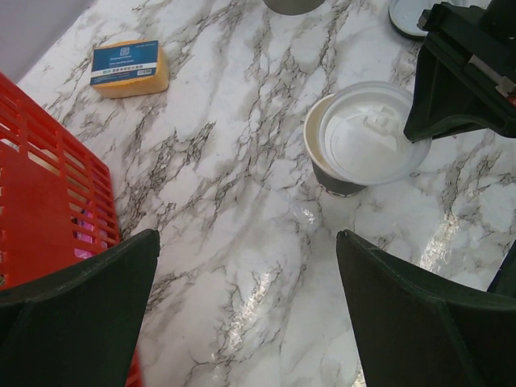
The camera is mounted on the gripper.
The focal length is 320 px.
Say someone nudges the white lid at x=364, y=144 straight away from the middle of the picture. Would it slide right or left?
right
Is the pixel column number of the white lid lower than that of the image's centre column?
no
If the red plastic basket at x=58, y=217 were pushed directly toward the centre of the photo, which way would it move in the image, left or right?
right
